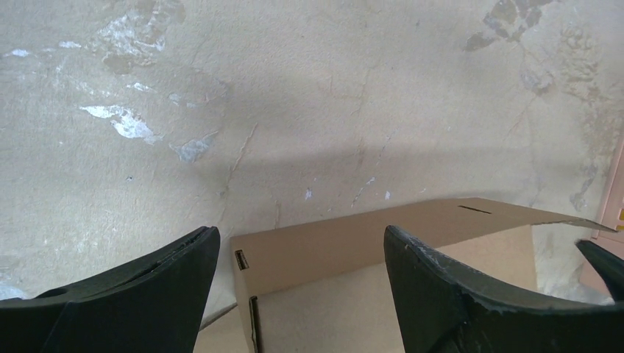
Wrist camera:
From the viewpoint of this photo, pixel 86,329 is 6.2 centimeters away.
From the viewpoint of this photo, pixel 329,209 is 24.9 centimeters away.
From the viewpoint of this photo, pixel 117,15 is 17.3 centimeters away.
